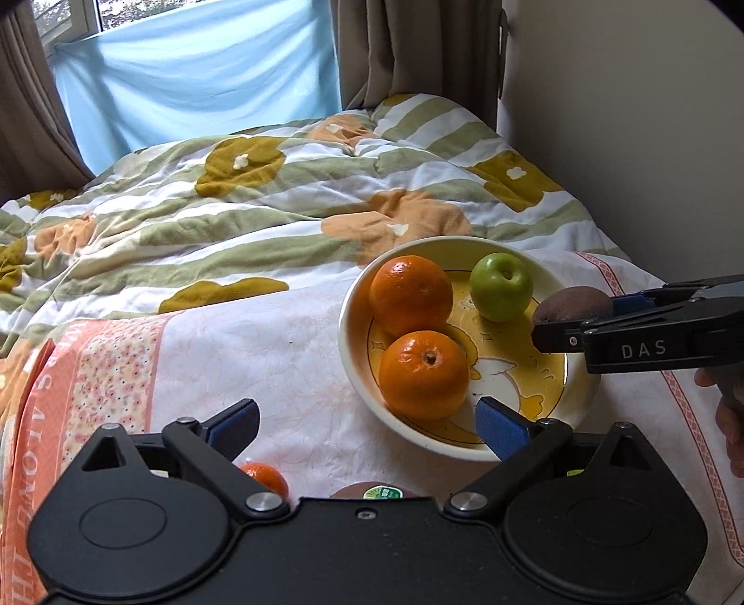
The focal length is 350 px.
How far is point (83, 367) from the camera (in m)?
0.27
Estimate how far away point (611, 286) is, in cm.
30.3
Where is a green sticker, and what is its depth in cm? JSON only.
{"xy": [372, 491], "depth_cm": 17.6}
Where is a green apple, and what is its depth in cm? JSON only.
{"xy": [501, 286], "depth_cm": 24.4}
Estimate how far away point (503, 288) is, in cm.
24.4
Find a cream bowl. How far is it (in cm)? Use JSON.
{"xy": [354, 298], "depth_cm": 26.0}
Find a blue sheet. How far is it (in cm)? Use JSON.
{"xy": [200, 79], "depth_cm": 100.1}
